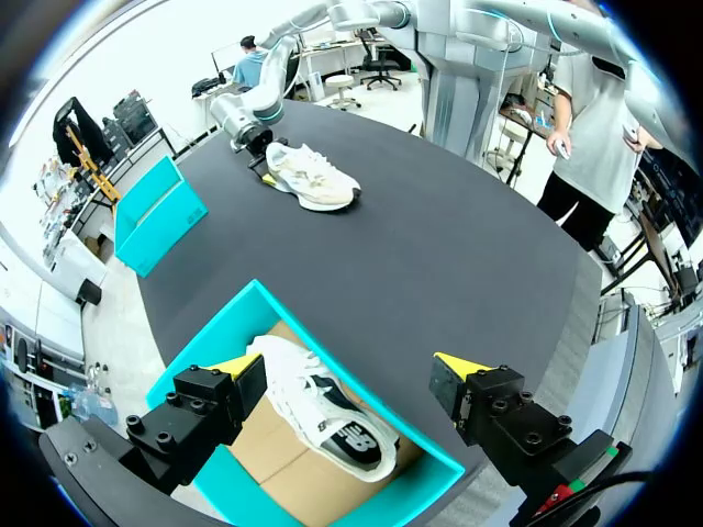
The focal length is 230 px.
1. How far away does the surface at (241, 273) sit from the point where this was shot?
47.4cm, roughly.
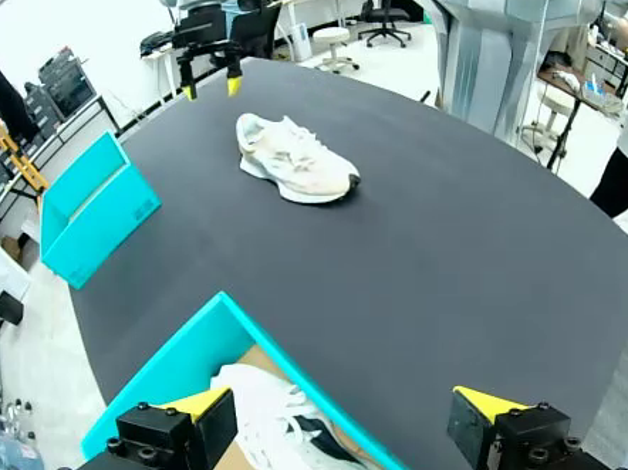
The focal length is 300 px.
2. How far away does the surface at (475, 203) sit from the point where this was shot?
49.5cm, roughly.
